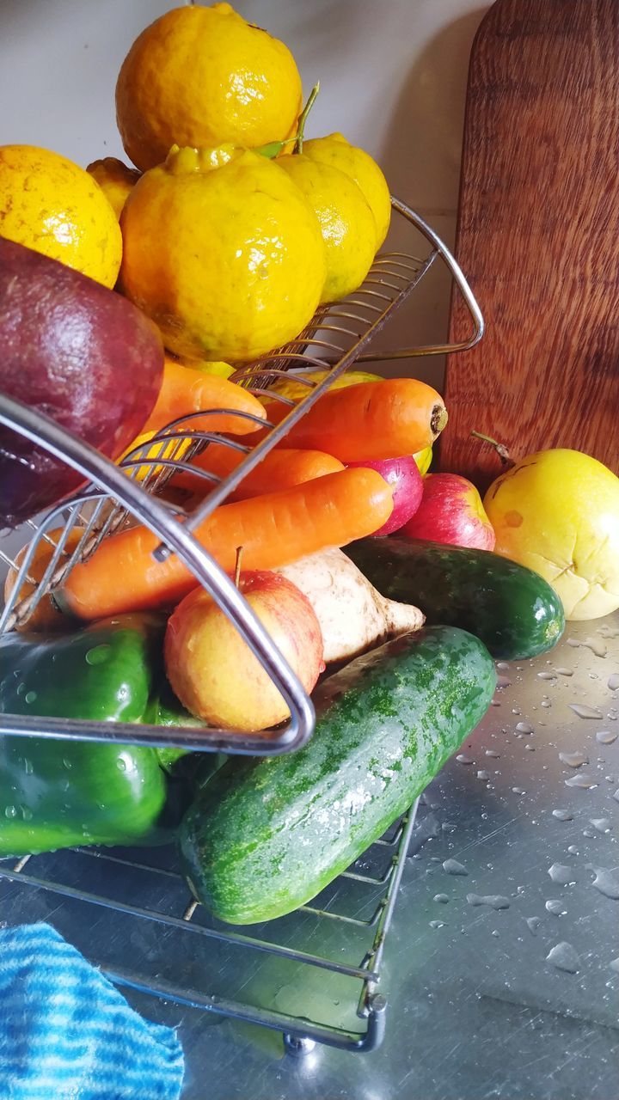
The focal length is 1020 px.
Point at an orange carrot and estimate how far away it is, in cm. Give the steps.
Position in the image: (224, 534)
Opposite edges: (59, 600), (390, 491)
Span in the image = sqrt((390 - 59)**2 + (600 - 491)**2) = 348 px
True span ~ 16.4 cm
Distance from the camera = focal length * true span / span in the image = 1020 * 16.4 / 348 = 48.1 cm
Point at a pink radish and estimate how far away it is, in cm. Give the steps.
Position in the image: (401, 488)
Opposite edges: (394, 459), (403, 525)
Span in the image = sqrt((403 - 394)**2 + (525 - 459)**2) = 67 px
True span ~ 3.9 cm
Distance from the camera = focal length * true span / span in the image = 1020 * 3.9 / 67 = 59.4 cm
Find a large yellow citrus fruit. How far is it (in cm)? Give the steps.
Position in the image: (222, 254)
Opposite edges: (171, 153), (270, 349)
Span in the image = sqrt((270 - 171)**2 + (349 - 153)**2) = 220 px
True span ~ 7.9 cm
Distance from the camera = focal length * true span / span in the image = 1020 * 7.9 / 220 = 36.6 cm
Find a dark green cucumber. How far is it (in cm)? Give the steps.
Position in the image: (335, 777)
Opposite edges: (200, 900), (481, 643)
Span in the image = sqrt((481 - 200)**2 + (900 - 643)**2) = 381 px
True span ~ 15.6 cm
Distance from the camera = focal length * true span / span in the image = 1020 * 15.6 / 381 = 41.8 cm
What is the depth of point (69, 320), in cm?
27.7
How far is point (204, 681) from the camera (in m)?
0.42
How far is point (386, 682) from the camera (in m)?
0.46
